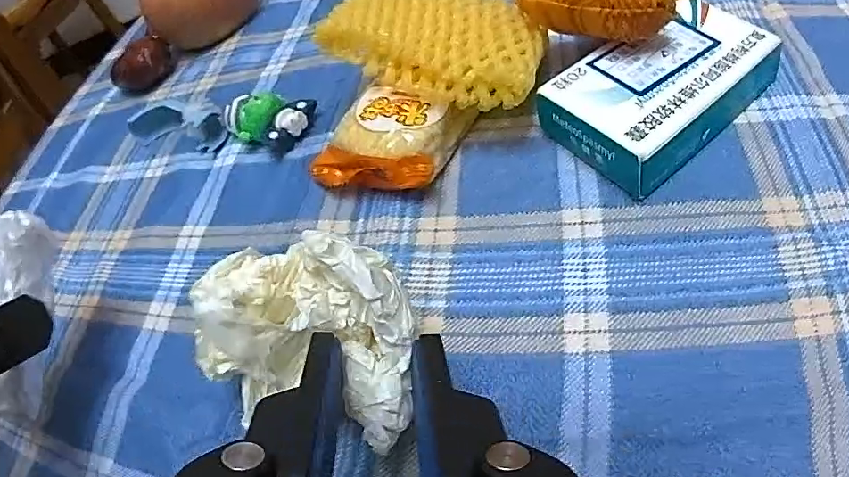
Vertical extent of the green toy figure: 0.018 m.
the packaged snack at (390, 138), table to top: 0.021 m.
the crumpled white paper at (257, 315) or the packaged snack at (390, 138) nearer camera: The crumpled white paper.
